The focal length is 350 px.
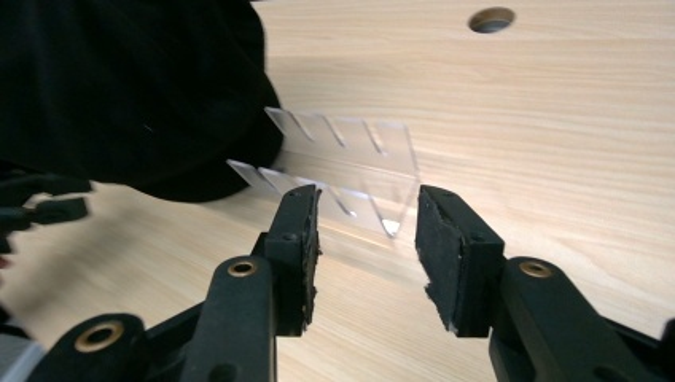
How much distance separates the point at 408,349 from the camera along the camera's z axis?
241 millimetres

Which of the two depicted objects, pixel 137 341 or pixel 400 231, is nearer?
pixel 137 341

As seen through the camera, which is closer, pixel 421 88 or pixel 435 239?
pixel 435 239

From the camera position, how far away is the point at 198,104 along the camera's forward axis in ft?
0.818

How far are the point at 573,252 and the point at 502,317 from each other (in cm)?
21.3

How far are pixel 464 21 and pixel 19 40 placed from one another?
0.414 metres

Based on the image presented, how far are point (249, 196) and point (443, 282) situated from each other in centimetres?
31.8

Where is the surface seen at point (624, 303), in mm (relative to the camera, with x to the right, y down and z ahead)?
(179, 70, 213)

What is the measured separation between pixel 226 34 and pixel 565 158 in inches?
11.00

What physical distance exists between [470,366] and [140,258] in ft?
1.138

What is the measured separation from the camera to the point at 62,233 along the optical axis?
46.1 centimetres

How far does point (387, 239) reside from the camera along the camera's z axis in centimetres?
29.2

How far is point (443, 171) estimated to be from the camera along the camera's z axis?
1.020ft

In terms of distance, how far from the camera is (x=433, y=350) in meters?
0.235

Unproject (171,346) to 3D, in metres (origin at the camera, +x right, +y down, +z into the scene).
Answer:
(-0.031, 0.030, 0.065)

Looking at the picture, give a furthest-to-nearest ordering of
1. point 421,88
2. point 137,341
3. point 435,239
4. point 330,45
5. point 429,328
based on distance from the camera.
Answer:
point 330,45 → point 421,88 → point 429,328 → point 435,239 → point 137,341

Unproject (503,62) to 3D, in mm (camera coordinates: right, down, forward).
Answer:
(173, -132, 356)

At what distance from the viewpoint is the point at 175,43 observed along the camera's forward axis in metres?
0.228

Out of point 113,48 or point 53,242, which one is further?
point 53,242

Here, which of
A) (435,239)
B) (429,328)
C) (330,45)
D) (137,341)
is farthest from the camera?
(330,45)

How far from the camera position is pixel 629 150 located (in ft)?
0.866

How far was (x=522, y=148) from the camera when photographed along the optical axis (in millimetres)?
295

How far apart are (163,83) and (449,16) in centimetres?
35.5
